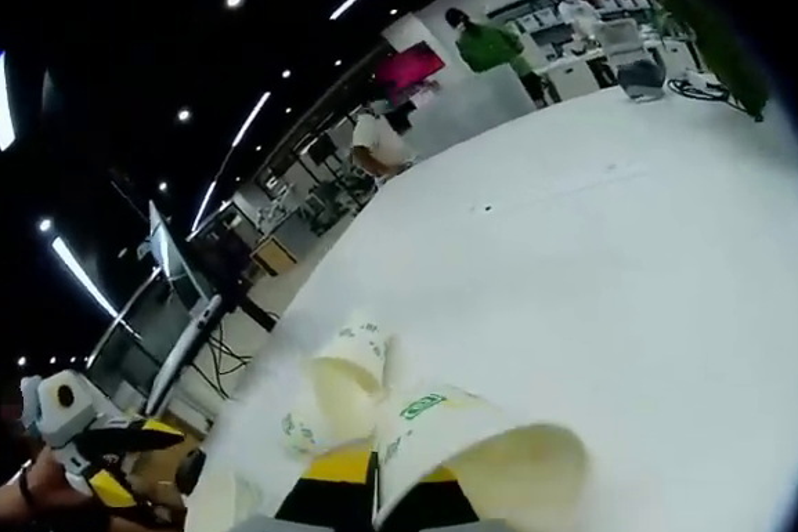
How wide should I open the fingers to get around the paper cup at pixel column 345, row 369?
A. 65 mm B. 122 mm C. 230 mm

A

